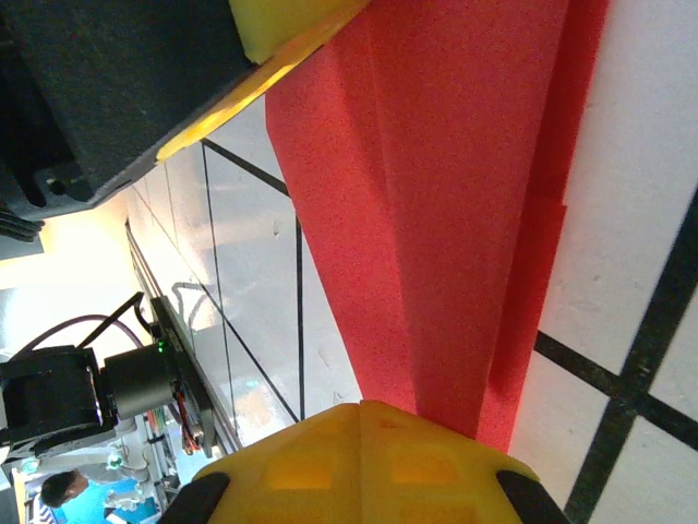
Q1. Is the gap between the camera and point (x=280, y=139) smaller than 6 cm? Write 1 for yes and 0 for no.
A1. 0

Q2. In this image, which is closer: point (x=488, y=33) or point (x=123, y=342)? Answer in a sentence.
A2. Pretty sure it's point (x=488, y=33).

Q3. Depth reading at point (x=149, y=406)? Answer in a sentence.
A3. Its depth is about 40.7 cm.

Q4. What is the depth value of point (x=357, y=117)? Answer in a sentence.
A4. I'd estimate 9.4 cm.

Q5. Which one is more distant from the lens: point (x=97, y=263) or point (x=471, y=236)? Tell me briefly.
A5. Point (x=97, y=263).

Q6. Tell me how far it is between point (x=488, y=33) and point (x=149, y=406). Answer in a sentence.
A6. My estimate is 43.7 cm.

